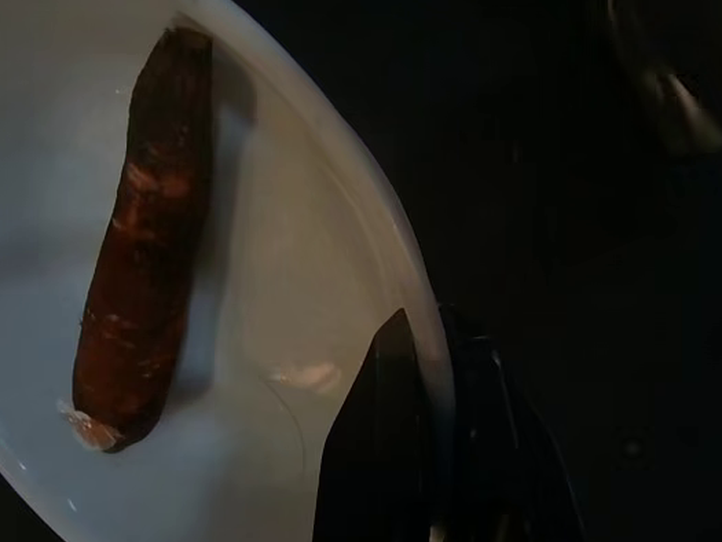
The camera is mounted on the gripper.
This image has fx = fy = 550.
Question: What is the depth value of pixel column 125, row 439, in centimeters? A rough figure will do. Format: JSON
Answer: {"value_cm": 15}

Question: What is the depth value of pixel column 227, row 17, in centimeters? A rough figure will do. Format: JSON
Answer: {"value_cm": 7}

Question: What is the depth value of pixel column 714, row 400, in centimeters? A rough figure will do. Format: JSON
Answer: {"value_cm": 23}

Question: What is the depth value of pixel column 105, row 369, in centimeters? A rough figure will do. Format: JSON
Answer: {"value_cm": 14}

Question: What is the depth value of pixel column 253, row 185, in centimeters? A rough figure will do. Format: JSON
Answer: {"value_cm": 11}

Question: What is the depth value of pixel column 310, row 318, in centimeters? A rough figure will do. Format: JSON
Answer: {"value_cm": 12}

